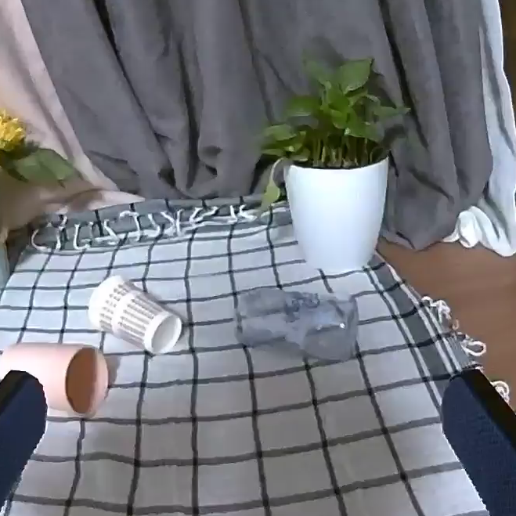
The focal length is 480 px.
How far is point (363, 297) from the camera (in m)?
0.589
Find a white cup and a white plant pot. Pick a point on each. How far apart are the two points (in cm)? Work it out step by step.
White cup: at (120, 311), depth ≈ 52.9 cm
White plant pot: at (337, 204), depth ≈ 59.0 cm
Difference across the image ≈ 28.4 cm
Depth difference = 59.0 - 52.9 = 6.1 cm
Straight-line distance = √(difference across the image² + depth difference²) = √(28.4² + 6.1²) = 29.0 cm
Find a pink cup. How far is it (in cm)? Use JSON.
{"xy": [72, 374], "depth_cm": 45.8}
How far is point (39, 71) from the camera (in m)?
0.724
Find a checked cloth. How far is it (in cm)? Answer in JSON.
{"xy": [237, 501], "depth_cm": 35.6}
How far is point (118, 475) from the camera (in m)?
0.385
